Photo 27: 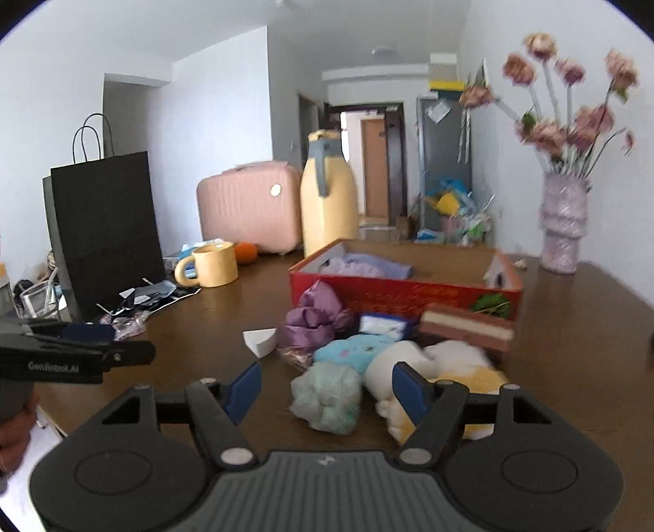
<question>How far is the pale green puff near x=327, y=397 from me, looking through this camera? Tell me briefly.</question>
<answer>0.8 feet, roughly.</answer>
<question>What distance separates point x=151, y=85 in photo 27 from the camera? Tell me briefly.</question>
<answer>8.5 feet, roughly.</answer>
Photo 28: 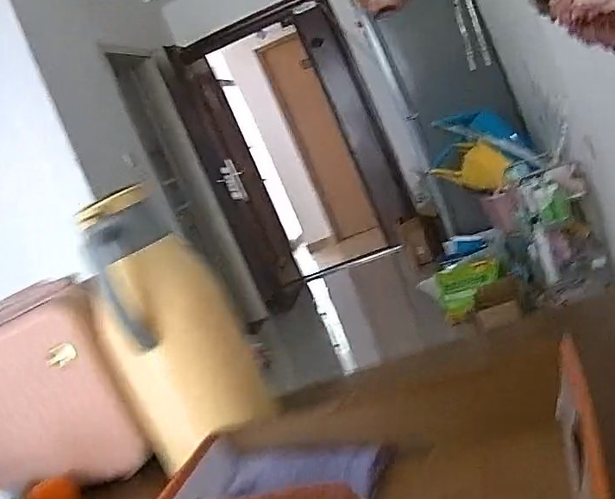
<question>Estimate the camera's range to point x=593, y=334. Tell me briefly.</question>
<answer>The camera is 2.0 feet from point x=593, y=334.</answer>
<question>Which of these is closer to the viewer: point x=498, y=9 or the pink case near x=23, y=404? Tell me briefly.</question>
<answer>The pink case near x=23, y=404 is nearer the lens.</answer>
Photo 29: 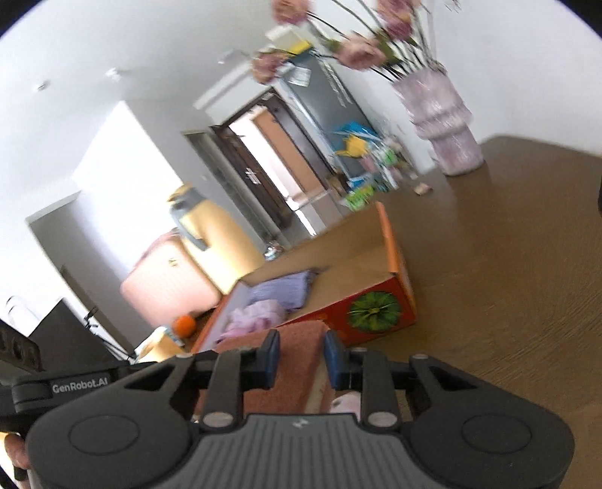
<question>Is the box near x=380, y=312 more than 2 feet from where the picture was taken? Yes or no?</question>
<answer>no</answer>
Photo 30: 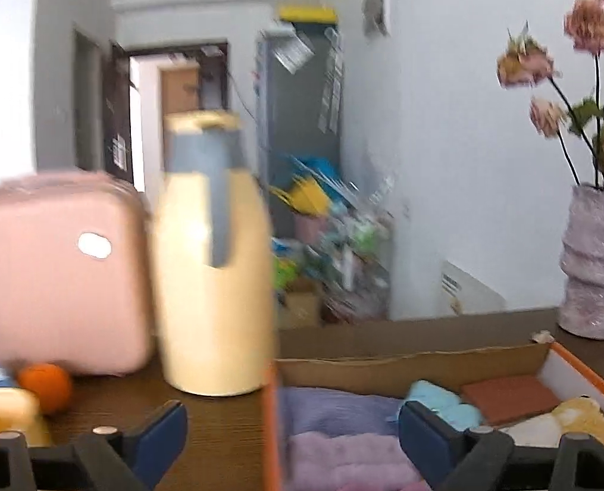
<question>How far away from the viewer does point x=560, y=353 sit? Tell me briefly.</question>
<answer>I'd say 1.4 feet.</answer>
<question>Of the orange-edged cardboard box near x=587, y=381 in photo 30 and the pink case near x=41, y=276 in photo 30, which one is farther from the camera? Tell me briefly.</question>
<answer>That would be the pink case.</answer>
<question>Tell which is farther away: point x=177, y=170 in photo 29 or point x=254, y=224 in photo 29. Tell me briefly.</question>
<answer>I think point x=254, y=224 in photo 29.</answer>
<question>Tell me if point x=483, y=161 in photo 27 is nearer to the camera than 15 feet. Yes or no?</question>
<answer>yes</answer>
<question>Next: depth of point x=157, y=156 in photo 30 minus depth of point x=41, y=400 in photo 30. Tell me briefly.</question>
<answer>Roughly 14.2 feet.</answer>
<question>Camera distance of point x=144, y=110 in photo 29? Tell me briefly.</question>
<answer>Approximately 8.4 feet.</answer>
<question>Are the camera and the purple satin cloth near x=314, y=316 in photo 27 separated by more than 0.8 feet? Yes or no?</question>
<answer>yes</answer>
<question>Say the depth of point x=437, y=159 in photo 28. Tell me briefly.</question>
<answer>Close to 10.1 feet.</answer>
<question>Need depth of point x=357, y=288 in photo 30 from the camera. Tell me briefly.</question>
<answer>Depth: 7.4 feet.</answer>
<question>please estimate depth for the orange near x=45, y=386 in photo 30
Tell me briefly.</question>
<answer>Depth: 1.4 feet.</answer>
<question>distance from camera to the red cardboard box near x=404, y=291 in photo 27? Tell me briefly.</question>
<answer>The red cardboard box near x=404, y=291 in photo 27 sits about 1.3 feet away.</answer>
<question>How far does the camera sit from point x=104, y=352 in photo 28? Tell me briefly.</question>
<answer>It's roughly 2.3 feet from the lens.</answer>
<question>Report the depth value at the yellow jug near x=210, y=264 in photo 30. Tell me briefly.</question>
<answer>1.4 feet, roughly.</answer>
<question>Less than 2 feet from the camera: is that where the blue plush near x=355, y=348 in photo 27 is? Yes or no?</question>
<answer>yes</answer>
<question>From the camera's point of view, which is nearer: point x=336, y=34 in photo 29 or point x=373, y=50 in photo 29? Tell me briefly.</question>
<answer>Point x=373, y=50 in photo 29 is closer to the camera.</answer>
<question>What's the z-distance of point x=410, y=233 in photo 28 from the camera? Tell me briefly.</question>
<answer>Around 14.0 feet.</answer>
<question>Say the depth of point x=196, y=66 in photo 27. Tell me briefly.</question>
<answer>It's roughly 8.4 feet from the lens.</answer>
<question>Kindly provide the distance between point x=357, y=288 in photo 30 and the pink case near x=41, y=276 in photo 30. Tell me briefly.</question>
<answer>Best guess: 6.2 feet.</answer>
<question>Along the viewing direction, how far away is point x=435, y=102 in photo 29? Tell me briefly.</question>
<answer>1.4 feet.</answer>
